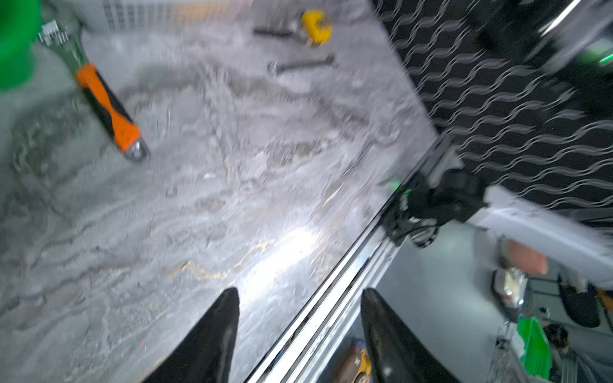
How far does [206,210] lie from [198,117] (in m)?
0.130

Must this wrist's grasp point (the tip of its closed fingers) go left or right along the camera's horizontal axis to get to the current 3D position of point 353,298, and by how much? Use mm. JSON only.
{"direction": "right", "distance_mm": 98}

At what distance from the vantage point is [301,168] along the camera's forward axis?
39.0 centimetres

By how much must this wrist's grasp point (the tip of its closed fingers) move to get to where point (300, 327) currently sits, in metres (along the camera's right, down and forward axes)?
(0.001, 0.166, 0.241)

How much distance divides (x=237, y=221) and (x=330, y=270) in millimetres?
184

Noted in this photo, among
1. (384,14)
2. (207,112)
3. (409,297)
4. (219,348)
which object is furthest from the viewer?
(384,14)

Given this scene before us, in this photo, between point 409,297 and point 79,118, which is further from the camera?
point 409,297

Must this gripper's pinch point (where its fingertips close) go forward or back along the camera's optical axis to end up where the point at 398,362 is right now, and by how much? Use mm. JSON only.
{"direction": "back", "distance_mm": 30}

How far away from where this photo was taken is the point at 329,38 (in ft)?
1.606

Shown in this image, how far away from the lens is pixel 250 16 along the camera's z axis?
395mm

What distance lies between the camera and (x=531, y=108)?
0.491 metres

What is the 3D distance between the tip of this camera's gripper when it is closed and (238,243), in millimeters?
241

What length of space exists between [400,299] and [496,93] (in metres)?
0.513

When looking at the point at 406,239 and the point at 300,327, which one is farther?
the point at 406,239

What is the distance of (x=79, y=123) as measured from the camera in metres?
0.252

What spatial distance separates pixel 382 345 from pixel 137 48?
15.93 inches

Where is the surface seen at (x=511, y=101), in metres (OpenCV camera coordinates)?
(0.504, -0.171, 0.510)

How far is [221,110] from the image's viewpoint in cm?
33.8

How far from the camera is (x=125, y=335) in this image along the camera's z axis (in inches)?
9.41

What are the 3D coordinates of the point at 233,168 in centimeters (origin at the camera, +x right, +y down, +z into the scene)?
(-10.4, -1.5, 33.0)

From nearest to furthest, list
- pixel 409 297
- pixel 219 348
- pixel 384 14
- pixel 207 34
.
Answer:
pixel 219 348 → pixel 207 34 → pixel 409 297 → pixel 384 14

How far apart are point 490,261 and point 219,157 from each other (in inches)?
32.03

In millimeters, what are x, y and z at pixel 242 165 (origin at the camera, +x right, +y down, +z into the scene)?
(-92, -20, 338)

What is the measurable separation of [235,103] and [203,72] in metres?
0.062

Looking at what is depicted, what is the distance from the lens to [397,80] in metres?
0.595

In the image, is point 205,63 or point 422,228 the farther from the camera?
point 422,228

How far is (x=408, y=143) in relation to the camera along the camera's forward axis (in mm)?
564
